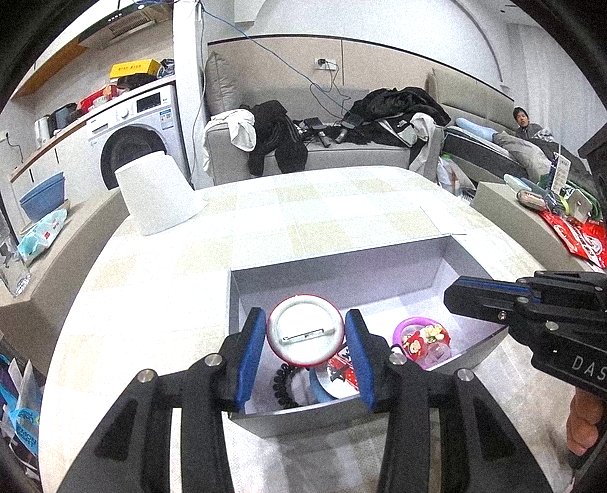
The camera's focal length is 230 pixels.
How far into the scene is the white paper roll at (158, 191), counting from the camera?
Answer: 299 mm.
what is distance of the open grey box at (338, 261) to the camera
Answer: 163 mm.
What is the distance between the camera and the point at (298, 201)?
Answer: 377 mm.
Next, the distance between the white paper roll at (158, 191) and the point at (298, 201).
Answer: 230 mm.
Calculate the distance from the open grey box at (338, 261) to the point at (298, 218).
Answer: 181 mm.
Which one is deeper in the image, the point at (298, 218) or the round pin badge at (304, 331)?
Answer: The point at (298, 218).
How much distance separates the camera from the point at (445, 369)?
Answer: 97 mm.
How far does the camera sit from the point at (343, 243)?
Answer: 279 mm.
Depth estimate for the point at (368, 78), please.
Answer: 1411 mm.
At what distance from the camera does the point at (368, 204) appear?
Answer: 360 mm.
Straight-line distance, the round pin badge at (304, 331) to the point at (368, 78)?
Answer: 2037 mm.
